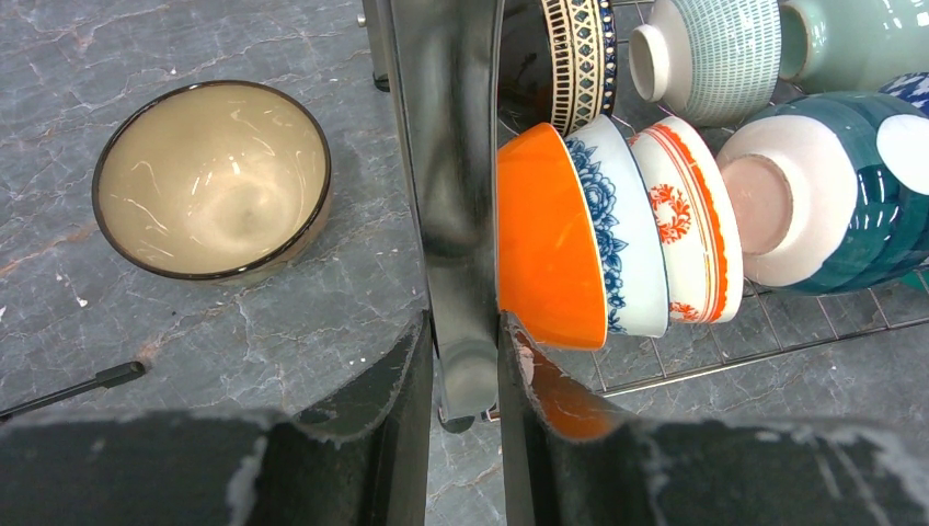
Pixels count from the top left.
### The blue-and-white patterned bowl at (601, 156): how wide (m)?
0.024 metres

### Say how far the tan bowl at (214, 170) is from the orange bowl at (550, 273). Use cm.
24.3 centimetres

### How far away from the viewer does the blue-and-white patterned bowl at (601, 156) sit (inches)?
8.1 inches

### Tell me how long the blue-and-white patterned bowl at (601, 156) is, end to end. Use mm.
103 millimetres

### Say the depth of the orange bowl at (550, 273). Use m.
0.196 metres

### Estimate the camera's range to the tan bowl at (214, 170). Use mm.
312 millimetres

